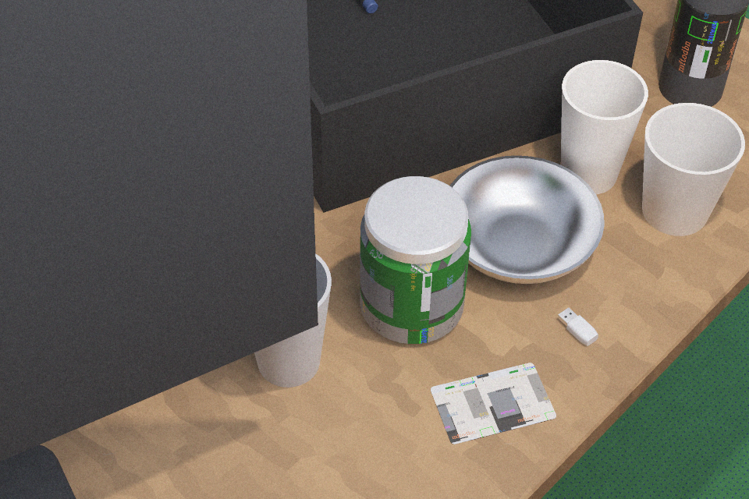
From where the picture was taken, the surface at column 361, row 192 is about 119.5 cm away.
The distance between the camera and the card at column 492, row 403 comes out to 107.0 cm.
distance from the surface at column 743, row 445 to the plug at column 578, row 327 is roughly 87.6 cm
